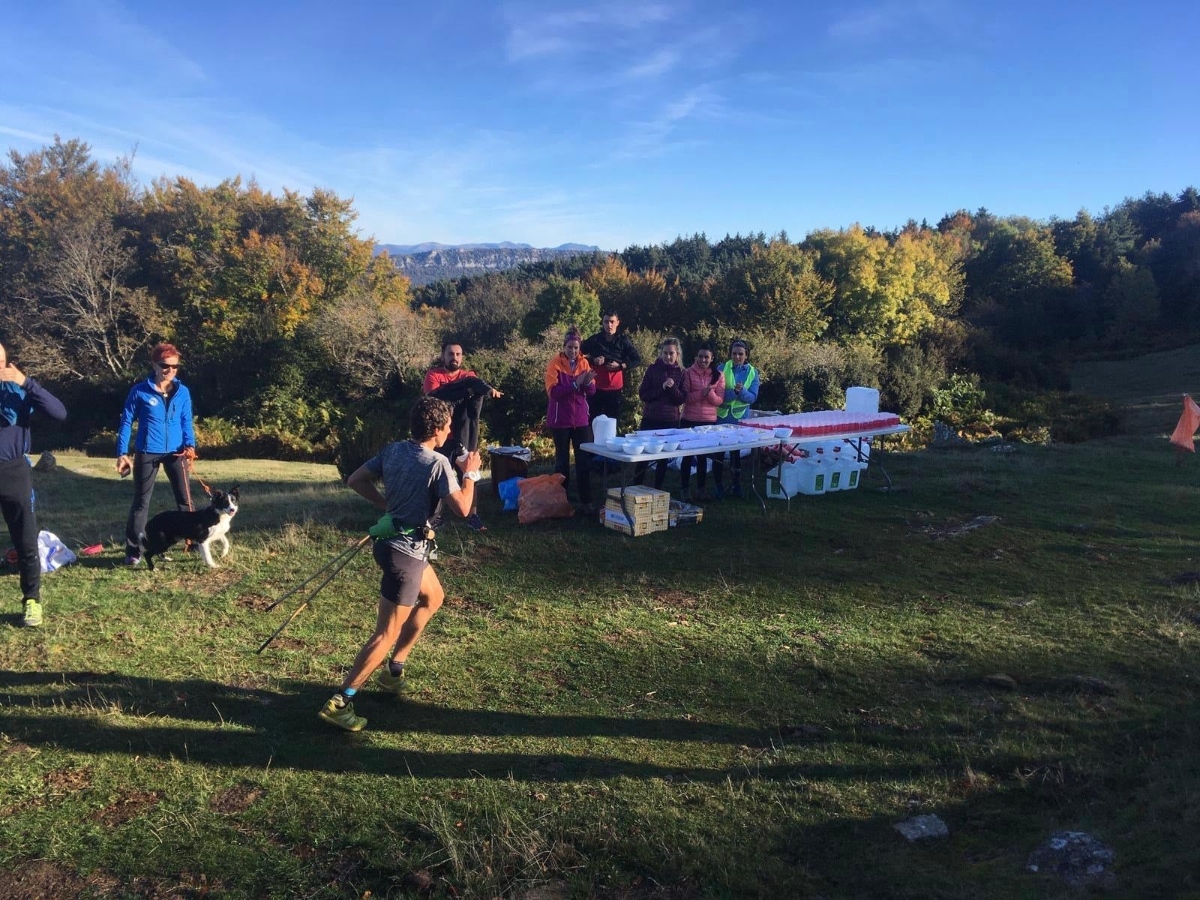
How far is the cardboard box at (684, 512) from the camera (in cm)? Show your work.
Endpoints: (668, 513), (703, 513)
Actual size ≈ 37.7 cm
Size in the image = 703 - 668 = 35 px
Focal length ≈ 730 px
Distance from the camera = focal length * actual size / size in the image = 730 * 37.7 / 35 = 786.3 cm
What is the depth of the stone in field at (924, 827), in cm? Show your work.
Endpoints: (895, 830), (945, 824)
Actual size ≈ 21.2 cm
Size in the image = sqrt((945 - 895)^2 + (830 - 824)^2) = 50 px
Distance from the camera = focal length * actual size / size in the image = 730 * 21.2 / 50 = 309.5 cm
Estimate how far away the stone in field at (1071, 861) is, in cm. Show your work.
Endpoints: (1032, 852), (1113, 880)
Actual size ≈ 32.0 cm
Size in the image = sqrt((1113 - 1032)^2 + (880 - 852)^2) = 86 px
Distance from the camera = focal length * actual size / size in the image = 730 * 32.0 / 86 = 271.6 cm
